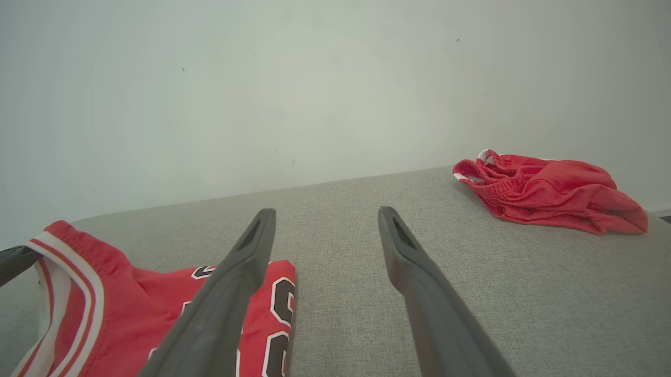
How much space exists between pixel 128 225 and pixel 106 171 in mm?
364

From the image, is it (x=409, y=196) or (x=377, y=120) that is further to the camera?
(x=377, y=120)

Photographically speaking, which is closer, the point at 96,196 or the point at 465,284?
the point at 465,284

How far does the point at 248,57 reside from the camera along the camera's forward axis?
1.744 feet

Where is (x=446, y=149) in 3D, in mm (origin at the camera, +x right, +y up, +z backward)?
(261, 136, -602)

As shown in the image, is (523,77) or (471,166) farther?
(523,77)

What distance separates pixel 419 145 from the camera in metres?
0.601

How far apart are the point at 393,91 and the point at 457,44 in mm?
151

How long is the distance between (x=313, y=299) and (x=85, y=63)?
2.463 ft

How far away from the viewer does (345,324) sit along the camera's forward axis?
0.693ft

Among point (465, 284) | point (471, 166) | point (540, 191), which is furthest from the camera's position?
point (471, 166)

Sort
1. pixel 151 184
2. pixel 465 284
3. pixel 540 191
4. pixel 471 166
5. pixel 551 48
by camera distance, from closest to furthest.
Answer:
pixel 465 284, pixel 540 191, pixel 471 166, pixel 551 48, pixel 151 184

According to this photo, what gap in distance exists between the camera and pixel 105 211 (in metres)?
0.725

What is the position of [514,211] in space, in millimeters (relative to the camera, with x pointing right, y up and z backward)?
(201, -6, -284)

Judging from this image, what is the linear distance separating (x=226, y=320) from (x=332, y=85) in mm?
566

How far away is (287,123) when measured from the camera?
23.31 inches

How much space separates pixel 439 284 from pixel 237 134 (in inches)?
24.77

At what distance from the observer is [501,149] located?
595 mm

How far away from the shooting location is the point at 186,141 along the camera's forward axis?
622mm

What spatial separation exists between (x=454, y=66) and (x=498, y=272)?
1.534ft

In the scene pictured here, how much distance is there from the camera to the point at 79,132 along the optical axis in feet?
2.047

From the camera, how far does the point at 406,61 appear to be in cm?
52.4

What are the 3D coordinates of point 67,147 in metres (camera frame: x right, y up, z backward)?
(-0.708, 0.155, -0.644)
